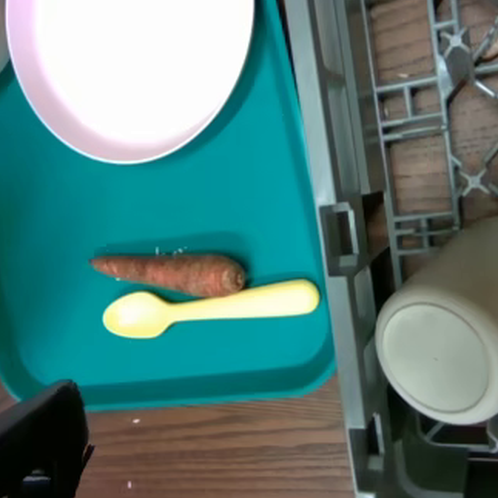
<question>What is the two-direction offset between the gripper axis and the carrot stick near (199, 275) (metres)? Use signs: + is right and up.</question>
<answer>-0.063, -0.086</answer>
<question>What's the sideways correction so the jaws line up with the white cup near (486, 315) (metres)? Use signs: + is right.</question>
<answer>0.064</answer>
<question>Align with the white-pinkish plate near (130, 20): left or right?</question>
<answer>left</answer>
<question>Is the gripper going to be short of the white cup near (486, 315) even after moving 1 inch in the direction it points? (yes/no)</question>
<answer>yes</answer>
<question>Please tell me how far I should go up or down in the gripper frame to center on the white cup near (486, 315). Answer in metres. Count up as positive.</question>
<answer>-0.028</answer>
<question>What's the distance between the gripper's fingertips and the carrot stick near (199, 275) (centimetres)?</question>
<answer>22.6</answer>
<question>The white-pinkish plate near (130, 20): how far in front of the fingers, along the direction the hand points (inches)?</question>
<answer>11.1</answer>
